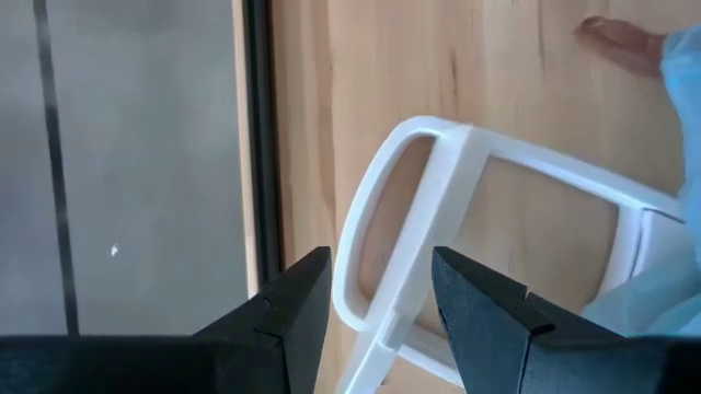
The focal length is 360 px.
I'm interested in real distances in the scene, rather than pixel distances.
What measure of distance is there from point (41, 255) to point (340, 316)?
1.914 meters

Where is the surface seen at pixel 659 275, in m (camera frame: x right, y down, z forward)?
(0.176, 0.043, 0.201)

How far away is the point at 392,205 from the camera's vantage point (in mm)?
312

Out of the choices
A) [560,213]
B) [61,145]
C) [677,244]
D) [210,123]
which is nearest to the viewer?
[677,244]

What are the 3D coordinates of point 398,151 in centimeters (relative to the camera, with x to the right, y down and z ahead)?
(3.6, -3.8, 28.3)

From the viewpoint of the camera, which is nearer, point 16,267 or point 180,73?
point 180,73

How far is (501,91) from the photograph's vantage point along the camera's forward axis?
0.281 meters

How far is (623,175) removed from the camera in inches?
10.23

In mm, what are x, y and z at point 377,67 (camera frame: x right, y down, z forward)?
(21, -115, 308)

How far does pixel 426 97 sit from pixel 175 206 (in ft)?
4.323

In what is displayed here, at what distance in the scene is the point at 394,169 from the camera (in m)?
0.310

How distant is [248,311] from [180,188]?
4.766 ft

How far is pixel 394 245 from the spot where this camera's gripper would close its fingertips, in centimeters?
20.7

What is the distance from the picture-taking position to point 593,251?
269mm

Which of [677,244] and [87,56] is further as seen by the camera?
[87,56]

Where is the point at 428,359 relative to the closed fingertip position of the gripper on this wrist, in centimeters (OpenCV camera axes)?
(4.9, 10.6, 16.8)

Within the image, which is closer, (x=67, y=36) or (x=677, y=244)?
(x=677, y=244)

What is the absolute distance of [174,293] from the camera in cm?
140.7

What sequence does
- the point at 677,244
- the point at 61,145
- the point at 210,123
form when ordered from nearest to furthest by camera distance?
1. the point at 677,244
2. the point at 210,123
3. the point at 61,145

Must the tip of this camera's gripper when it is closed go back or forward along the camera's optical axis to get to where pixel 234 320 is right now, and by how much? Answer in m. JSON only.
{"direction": "back", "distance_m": 0.048}

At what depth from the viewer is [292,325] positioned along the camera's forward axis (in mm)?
61

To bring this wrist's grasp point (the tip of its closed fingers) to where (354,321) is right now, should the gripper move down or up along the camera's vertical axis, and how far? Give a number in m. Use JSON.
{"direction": "down", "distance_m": 0.087}

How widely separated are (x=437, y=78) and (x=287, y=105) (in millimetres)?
139

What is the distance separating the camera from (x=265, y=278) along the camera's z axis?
339 mm

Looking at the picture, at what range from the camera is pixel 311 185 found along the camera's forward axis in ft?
1.093

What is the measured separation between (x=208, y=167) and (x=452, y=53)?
1202 millimetres

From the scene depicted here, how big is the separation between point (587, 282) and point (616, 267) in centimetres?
2.3
